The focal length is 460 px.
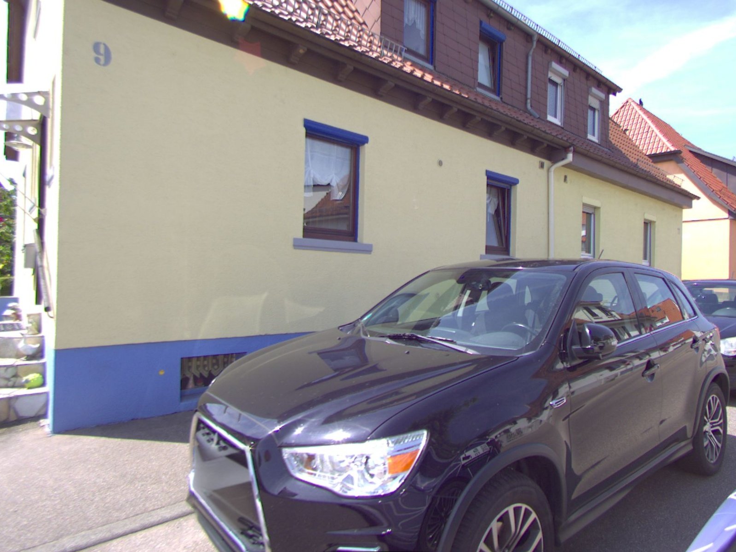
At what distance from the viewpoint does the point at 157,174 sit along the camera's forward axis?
14.2ft

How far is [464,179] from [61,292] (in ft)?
17.9

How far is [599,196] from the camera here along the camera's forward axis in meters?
10.1

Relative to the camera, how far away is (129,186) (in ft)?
13.8

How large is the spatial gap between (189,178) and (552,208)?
22.4 ft

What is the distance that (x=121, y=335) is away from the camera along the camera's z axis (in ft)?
13.7

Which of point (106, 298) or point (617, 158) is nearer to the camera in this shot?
point (106, 298)

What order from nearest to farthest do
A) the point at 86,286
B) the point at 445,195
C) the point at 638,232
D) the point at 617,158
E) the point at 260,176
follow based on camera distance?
the point at 86,286, the point at 260,176, the point at 445,195, the point at 617,158, the point at 638,232

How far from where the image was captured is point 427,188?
6.65 meters

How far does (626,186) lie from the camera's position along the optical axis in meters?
11.1

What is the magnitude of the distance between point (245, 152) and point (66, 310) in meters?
2.21

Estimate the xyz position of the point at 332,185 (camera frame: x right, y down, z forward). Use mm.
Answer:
(-465, -1147, 6004)

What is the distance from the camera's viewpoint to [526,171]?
8313 millimetres

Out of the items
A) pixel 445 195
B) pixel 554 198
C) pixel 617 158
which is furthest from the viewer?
pixel 617 158

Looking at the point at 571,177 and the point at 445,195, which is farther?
the point at 571,177

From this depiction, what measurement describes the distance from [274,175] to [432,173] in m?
2.57

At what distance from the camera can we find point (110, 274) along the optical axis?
4.11m

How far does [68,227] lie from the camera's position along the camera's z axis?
12.8 ft

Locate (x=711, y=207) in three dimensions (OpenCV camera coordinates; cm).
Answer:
(1375, -265, 1795)

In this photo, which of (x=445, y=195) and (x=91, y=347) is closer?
(x=91, y=347)

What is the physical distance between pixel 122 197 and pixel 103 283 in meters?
0.76

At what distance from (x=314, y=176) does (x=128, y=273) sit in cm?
248

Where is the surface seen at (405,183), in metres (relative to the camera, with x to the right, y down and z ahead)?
(0.54, -1.24, 6.39)
